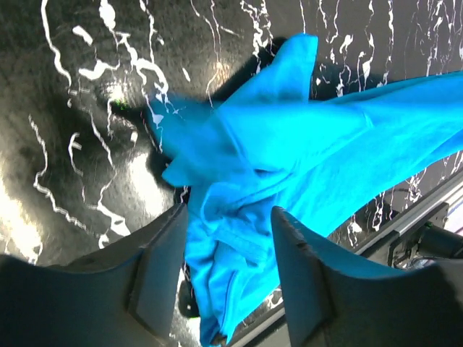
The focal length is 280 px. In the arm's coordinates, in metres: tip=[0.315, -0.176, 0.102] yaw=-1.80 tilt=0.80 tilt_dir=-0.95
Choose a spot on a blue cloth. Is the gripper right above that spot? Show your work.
Blue cloth: at (304, 137)
Going straight down, the gripper lands at: (171, 175)
Gap right in the image ≈ 0.092 m
Gap up in the image ≈ 0.027 m
Image right, in the arm's axes = (cos(yaw), sin(yaw)) = (cos(-1.80), sin(-1.80)) = (-0.227, -0.974)
Image up, in the arm's axes = (-sin(yaw), cos(yaw)) = (0.974, -0.227)
Move = gap right · image right + gap up · image up = 0.092 · (-0.227, -0.974) + 0.027 · (0.974, -0.227) = (0.005, -0.096) m
Target = tip + move = (0.315, -0.176) + (0.005, -0.096) = (0.320, -0.272) m
Distance to move = √(0.005² + (-0.096)²) = 0.096 m
Lined up (within 0.02 m)? 0.096 ≥ 0.02, so no
